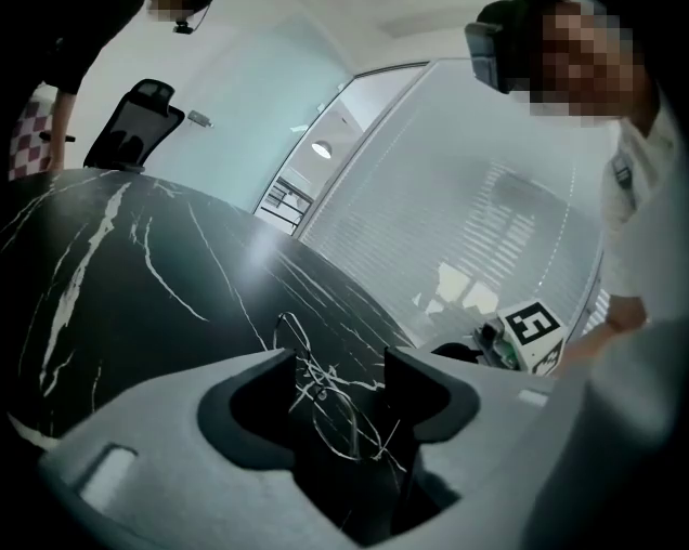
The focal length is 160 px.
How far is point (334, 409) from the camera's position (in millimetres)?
121

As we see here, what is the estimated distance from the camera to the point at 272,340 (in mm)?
150

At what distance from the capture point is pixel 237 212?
422 millimetres

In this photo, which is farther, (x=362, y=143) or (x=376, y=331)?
(x=362, y=143)

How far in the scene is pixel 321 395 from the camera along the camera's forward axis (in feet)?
0.417

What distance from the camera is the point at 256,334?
0.472 ft

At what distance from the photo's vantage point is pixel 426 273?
1.598ft

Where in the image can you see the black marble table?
(129, 279)

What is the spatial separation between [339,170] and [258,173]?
99.8 centimetres

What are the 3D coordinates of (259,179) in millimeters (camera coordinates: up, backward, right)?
(907, -1309, -804)

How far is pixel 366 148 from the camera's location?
73.1 centimetres

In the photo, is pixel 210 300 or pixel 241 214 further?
pixel 241 214

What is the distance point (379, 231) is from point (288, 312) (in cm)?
50.3

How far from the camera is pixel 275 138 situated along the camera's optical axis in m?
1.159

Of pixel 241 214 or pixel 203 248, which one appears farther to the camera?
pixel 241 214

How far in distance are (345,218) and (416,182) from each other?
337 millimetres

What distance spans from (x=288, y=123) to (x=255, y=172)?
560 millimetres

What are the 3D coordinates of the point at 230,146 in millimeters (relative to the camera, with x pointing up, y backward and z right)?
(1073, -981, -956)
